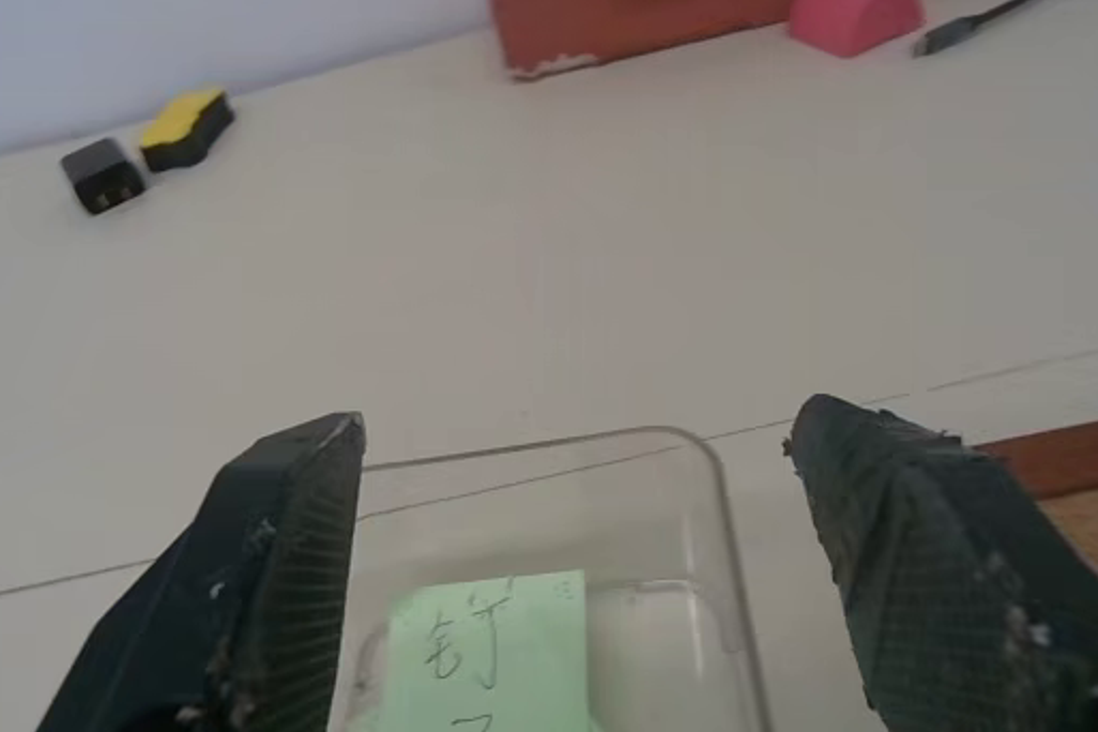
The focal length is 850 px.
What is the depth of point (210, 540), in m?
0.070
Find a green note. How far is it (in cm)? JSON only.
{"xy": [484, 681], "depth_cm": 21.3}
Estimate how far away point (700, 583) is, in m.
0.223
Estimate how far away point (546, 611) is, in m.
0.225
